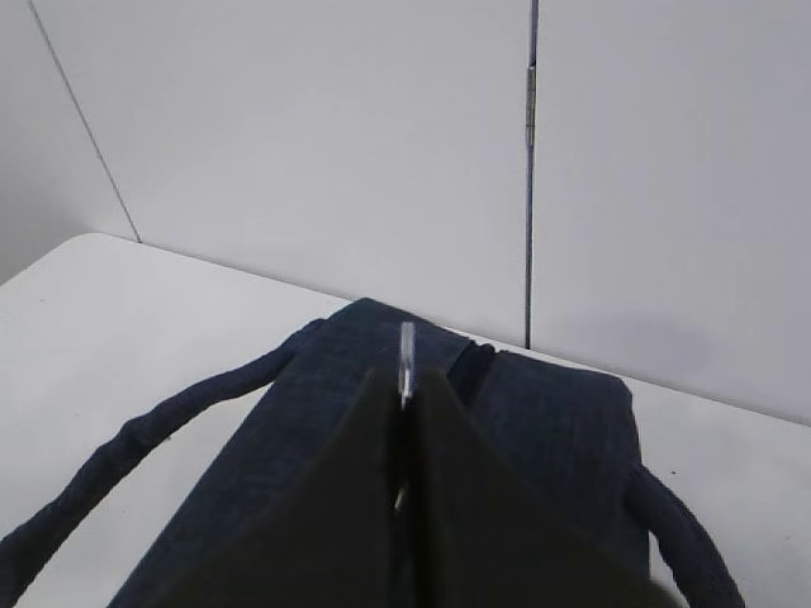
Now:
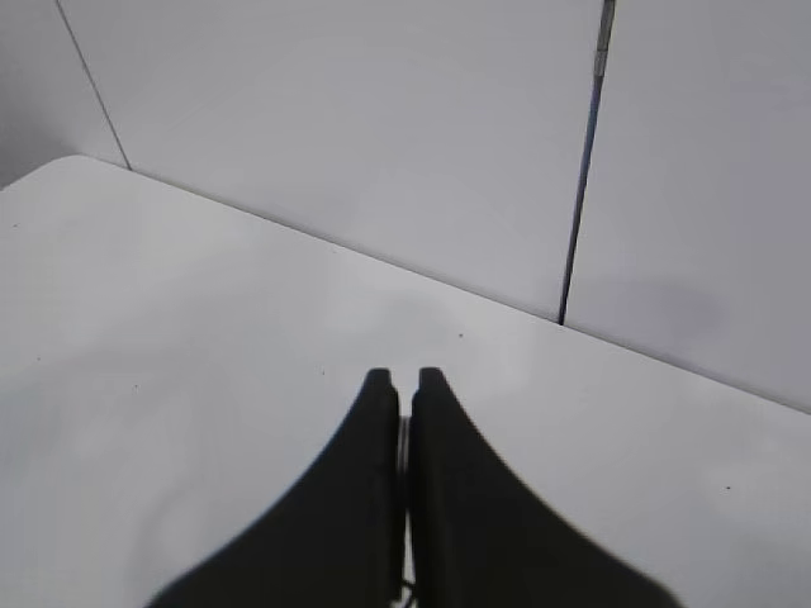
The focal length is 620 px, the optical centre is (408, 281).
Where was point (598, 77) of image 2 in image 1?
[530, 147]
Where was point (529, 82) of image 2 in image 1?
[476, 153]
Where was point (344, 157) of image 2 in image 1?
[330, 220]
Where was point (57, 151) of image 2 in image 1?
[71, 229]
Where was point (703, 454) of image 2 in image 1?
[649, 450]
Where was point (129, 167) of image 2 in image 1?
[140, 241]
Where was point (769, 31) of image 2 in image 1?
[651, 107]
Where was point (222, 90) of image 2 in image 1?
[223, 170]
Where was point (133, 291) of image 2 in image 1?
[151, 349]
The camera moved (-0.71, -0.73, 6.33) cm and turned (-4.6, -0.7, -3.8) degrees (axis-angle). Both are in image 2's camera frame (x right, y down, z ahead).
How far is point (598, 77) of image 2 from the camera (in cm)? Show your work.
Match in image 1: (530, 147)
Lens distortion: small
Corrected for the turn = (530, 147) rotated by (4.6, 0.7, 3.8) degrees = (551, 102)
Parallax in x = 551 - 598 = -47 px
Pixels from centre = 551 - 408 = 143 px
Depth = (focal length * move right - pixels from centre * move ahead) / parallax = (620 * (-0.71) - 143 * 6.33) / (-47) = (-440.2 - 905.19) / (-47) = -1345.39 / (-47) = 28.6 cm
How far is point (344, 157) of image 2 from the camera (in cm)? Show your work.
Match in image 1: (330, 220)
Lens distortion: small
Corrected for the turn = (330, 220) rotated by (4.6, 0.7, 3.8) degrees = (343, 165)
Parallax in y = 165 - 157 = 8 px, too small to triangulate
Depth by eye ~ 41.2 cm
